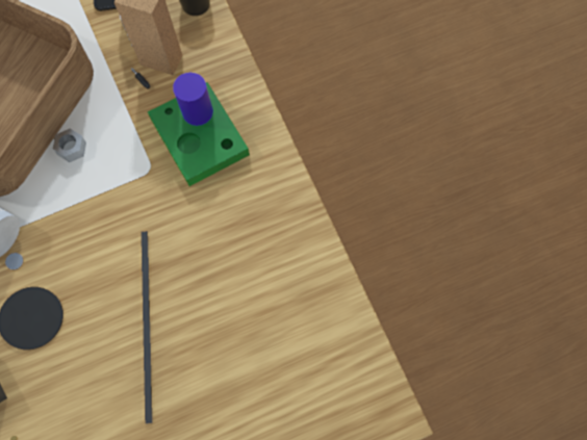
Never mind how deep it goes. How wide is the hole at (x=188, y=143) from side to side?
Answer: 3 centimeters
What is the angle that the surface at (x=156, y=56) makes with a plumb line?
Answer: 0°
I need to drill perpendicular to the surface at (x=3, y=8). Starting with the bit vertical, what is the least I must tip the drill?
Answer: 90°
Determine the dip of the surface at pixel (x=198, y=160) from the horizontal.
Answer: 0°
